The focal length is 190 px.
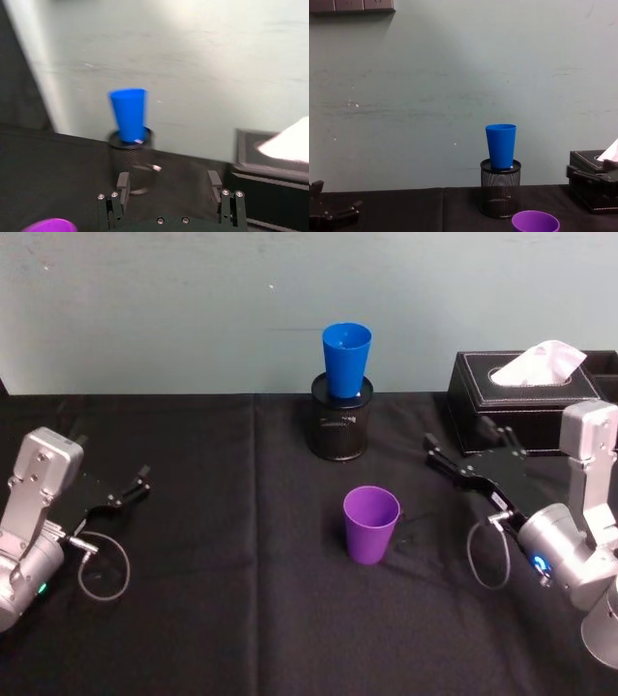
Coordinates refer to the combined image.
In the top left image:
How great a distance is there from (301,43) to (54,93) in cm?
102.0

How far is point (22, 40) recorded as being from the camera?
84.2 centimetres

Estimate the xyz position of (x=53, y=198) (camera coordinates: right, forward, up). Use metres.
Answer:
(-0.182, 0.342, -0.149)

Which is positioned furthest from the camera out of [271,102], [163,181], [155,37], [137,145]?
[155,37]

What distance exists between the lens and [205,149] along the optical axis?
28.52 inches

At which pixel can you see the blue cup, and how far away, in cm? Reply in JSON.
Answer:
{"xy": [128, 115], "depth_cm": 30.1}

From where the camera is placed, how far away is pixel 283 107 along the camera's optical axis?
564 millimetres

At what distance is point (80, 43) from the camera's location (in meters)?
0.789

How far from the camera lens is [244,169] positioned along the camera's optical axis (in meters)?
0.243

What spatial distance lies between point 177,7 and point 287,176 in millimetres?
554

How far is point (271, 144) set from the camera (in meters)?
0.286

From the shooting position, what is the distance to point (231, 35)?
0.551 metres

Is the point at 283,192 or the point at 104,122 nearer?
the point at 283,192

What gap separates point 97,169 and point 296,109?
1.889 ft

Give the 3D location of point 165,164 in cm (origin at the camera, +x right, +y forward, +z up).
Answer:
(2.4, 41.6, -10.5)

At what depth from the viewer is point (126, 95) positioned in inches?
13.22

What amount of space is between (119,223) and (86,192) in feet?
0.865

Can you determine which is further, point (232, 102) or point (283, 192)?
point (232, 102)
